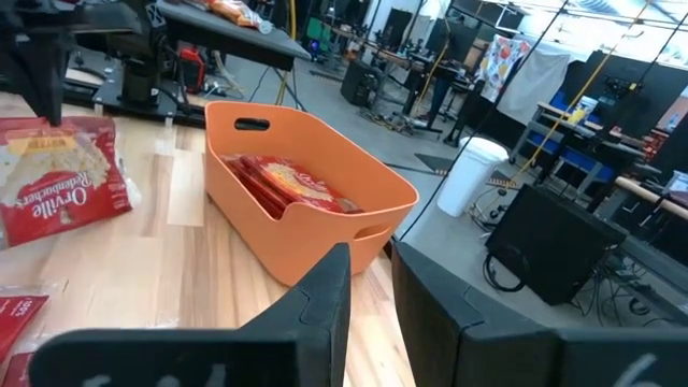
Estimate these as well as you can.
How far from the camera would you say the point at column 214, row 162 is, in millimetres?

432

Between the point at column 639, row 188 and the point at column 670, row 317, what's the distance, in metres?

0.835

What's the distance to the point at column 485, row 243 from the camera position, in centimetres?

254.3

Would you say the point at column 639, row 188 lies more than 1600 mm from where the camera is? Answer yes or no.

yes

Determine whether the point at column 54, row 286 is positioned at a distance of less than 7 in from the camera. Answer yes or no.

no

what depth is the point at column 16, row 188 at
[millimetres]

303

